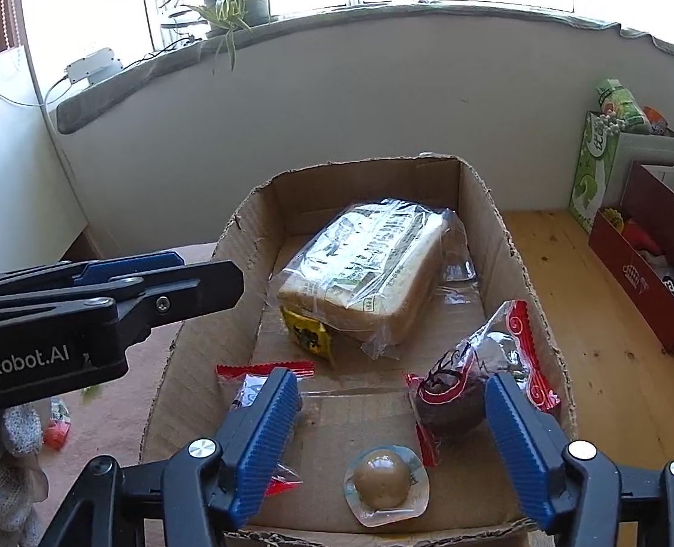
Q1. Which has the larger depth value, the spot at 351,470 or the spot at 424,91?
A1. The spot at 424,91.

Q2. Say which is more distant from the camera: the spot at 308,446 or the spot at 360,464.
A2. The spot at 308,446.

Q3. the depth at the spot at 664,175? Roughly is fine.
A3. ~48 cm.

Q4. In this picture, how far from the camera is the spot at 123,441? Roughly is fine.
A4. ~20 cm.

